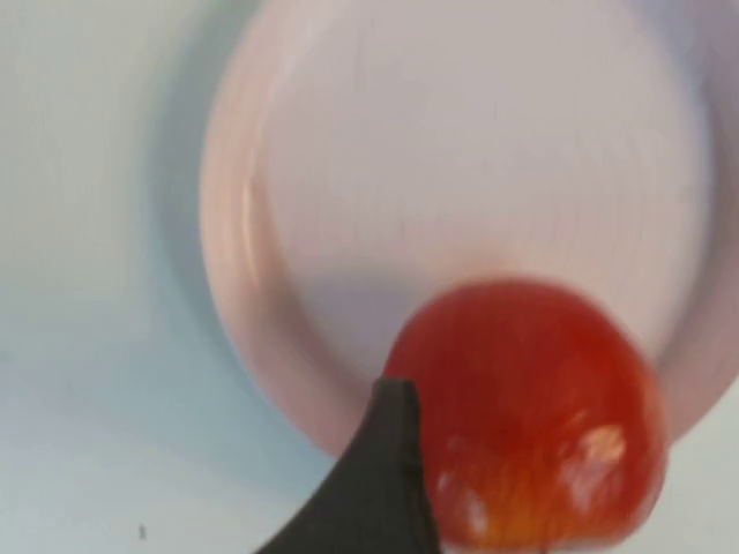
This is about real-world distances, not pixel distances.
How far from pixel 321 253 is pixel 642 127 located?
4.47 inches

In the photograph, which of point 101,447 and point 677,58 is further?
point 101,447

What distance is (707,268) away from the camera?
0.237 metres

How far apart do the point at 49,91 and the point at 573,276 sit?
190mm

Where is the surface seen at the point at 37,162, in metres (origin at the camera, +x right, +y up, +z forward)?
(-0.114, 0.046, 0.246)

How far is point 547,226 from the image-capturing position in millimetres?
237

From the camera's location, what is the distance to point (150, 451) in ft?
0.850

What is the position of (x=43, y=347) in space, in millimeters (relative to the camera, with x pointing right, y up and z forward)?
(-117, -20, 256)

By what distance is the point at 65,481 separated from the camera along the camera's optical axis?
0.262 meters

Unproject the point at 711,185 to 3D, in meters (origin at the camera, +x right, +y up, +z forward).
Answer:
(0.113, 0.035, 0.231)

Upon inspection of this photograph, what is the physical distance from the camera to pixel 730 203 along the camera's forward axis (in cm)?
23.1

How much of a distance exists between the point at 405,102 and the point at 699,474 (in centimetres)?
16.4

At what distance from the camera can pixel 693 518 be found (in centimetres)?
24.9

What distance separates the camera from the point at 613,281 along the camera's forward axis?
239mm

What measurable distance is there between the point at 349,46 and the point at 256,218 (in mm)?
65

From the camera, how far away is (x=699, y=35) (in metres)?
0.220

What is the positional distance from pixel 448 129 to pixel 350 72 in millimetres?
38

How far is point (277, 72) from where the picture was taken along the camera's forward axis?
0.749 feet

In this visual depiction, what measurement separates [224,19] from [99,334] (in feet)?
0.389
